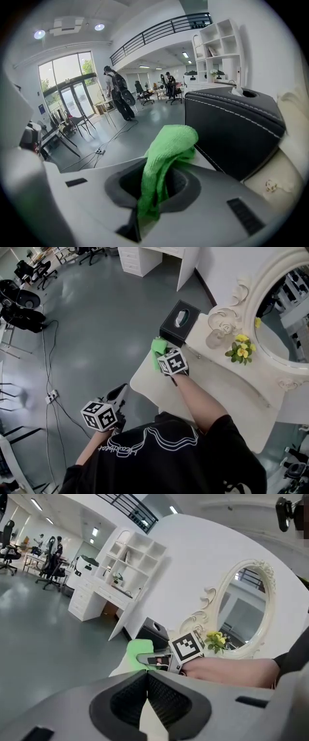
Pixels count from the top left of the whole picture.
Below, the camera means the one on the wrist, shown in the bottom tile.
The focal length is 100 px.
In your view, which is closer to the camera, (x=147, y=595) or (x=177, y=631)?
(x=177, y=631)

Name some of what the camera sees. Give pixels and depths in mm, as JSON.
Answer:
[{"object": "green cloth", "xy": [137, 650], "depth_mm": 317}]

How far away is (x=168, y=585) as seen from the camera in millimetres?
1718

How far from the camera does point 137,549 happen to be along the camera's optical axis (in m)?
1.611

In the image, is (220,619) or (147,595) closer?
(147,595)

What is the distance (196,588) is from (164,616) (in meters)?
0.638

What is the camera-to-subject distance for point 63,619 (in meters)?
1.195

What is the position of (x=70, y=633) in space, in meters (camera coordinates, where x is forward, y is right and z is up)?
(1.084, -1.145, -0.217)

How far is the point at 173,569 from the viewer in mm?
1737

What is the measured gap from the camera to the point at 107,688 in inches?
2.31

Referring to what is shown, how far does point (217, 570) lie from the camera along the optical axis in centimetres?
131.0

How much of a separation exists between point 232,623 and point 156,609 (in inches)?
104.66

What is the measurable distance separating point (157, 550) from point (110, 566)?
99.0cm

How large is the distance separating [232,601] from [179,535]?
2407 mm

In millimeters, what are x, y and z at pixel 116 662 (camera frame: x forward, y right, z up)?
(1202, -498, -601)

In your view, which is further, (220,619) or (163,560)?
(220,619)

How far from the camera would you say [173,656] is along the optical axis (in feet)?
0.793

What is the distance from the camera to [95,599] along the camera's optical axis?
1.534 m
